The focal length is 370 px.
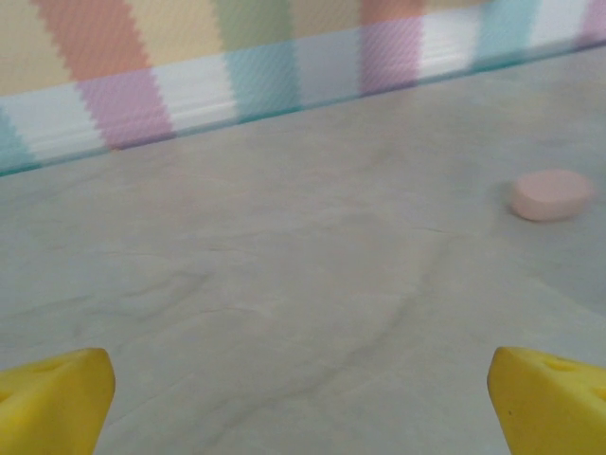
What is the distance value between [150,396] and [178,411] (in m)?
0.023

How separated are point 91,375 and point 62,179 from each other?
0.416 m

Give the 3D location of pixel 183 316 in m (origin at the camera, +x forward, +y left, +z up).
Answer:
(0.274, 0.084, -0.064)

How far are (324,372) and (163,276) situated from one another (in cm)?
15.4

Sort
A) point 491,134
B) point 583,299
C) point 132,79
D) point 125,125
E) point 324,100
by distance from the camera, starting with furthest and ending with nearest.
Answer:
point 324,100 > point 125,125 > point 132,79 > point 491,134 > point 583,299

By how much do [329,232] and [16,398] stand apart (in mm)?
268

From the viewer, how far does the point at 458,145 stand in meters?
0.396

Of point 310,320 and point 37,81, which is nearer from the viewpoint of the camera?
point 310,320

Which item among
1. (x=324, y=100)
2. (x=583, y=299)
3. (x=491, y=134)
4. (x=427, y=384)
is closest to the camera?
(x=427, y=384)

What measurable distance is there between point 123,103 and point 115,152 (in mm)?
68

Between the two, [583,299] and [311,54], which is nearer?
[583,299]

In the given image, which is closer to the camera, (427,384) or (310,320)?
(427,384)

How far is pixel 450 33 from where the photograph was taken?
1.662 feet

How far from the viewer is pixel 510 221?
309 millimetres

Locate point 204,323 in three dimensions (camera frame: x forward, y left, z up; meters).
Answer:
(0.267, 0.067, -0.068)

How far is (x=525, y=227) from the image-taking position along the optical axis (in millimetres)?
302

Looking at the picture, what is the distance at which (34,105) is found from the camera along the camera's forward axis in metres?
0.432

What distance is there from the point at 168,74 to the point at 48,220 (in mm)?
215

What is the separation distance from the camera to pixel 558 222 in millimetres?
303

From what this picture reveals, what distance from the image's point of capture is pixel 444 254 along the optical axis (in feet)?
0.954

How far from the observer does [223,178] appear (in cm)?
39.4

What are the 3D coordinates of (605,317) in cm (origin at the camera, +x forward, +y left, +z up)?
(24.0, -20.1, -5.8)

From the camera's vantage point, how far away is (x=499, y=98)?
46.2cm
